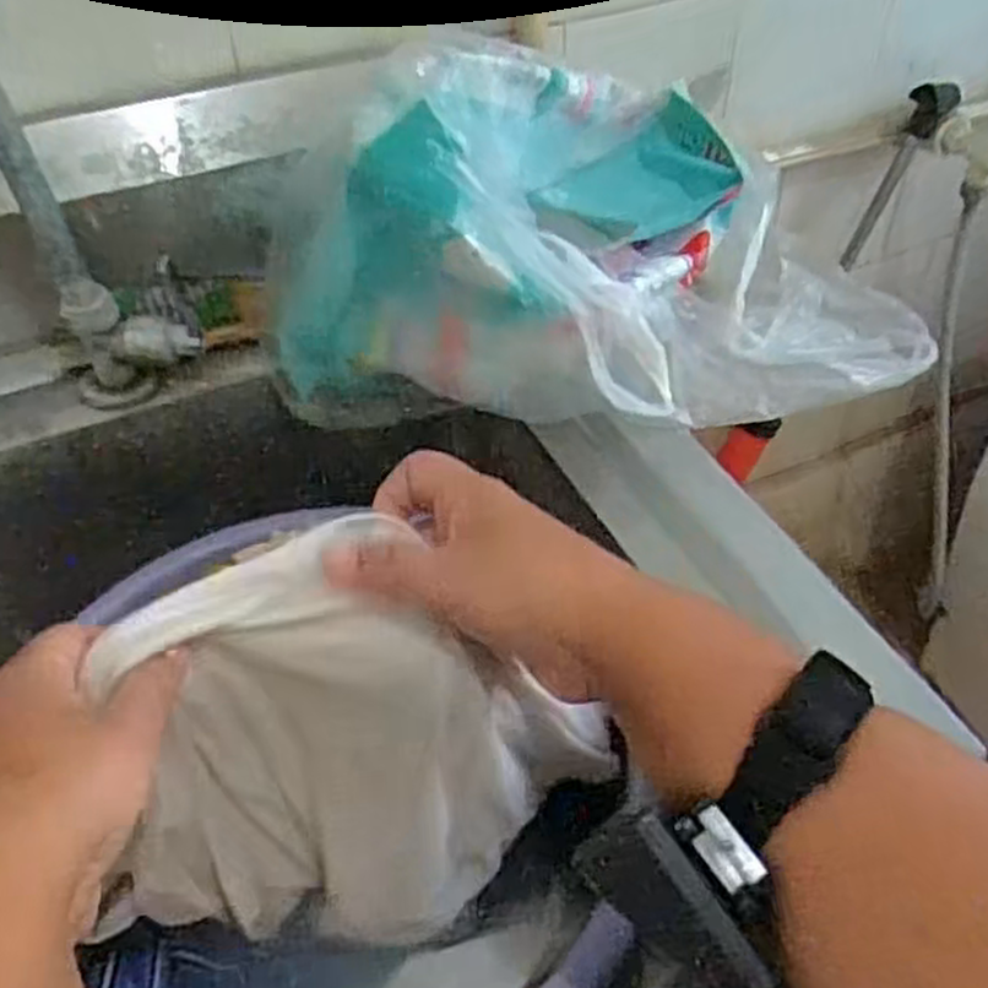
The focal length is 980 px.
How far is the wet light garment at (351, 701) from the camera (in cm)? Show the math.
Edge pixels: (158, 758), (619, 758)
Physical size ≈ 19.7 cm
Apparent size = 619 - 158 = 461 px
Distance from the camera = focal length · physical size / apparent size = 980 · 19.7 / 461 = 41.9 cm
